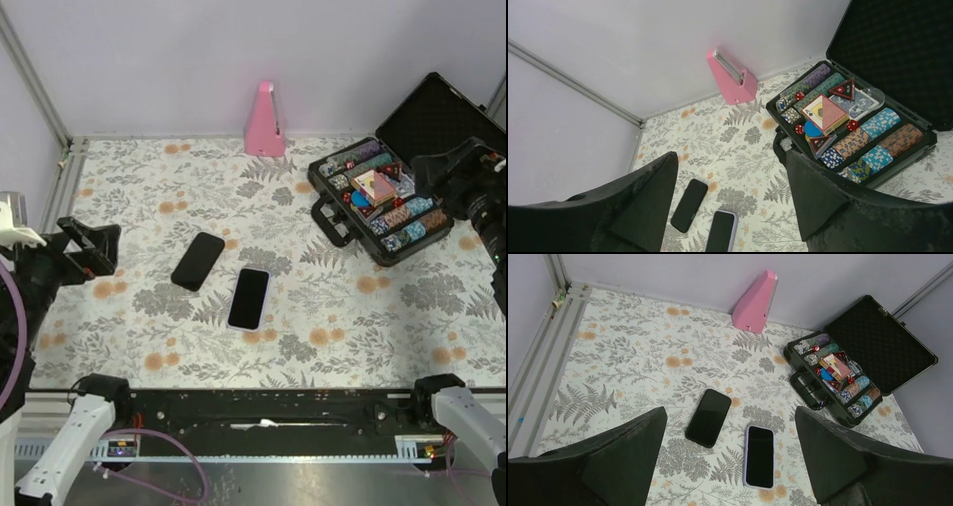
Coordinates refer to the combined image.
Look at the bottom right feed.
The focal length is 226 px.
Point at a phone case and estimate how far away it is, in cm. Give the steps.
Location: (745, 461)
Endpoints: (758, 488), (759, 427)
Size in the image = sqrt((759 - 758)^2 + (488 - 427)^2) = 61 px
True size ≈ 14.7 cm
Depth = focal length * true size / size in the image = 226 * 14.7 / 61 = 54.5 cm
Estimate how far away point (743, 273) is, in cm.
70.3
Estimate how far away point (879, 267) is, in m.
0.734
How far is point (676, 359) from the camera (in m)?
0.632
